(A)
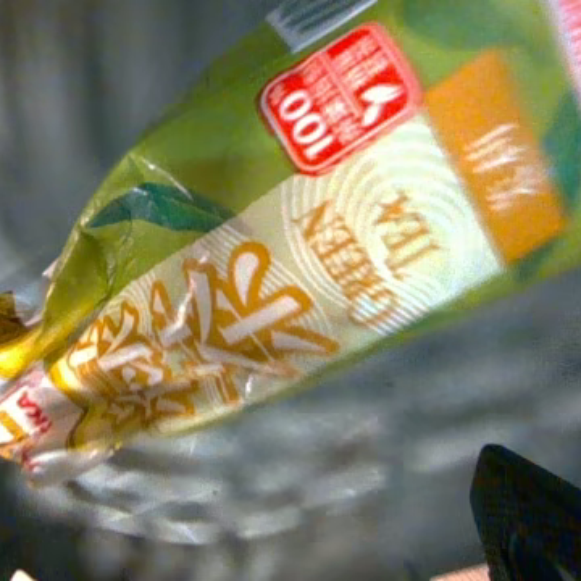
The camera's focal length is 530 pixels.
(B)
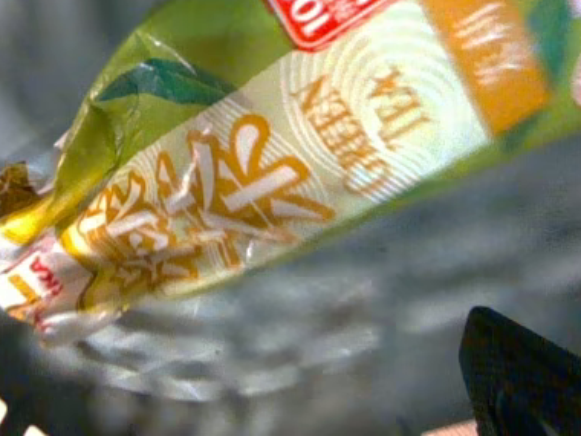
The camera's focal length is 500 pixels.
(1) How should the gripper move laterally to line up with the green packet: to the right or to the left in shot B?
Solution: right
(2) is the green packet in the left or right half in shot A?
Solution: right
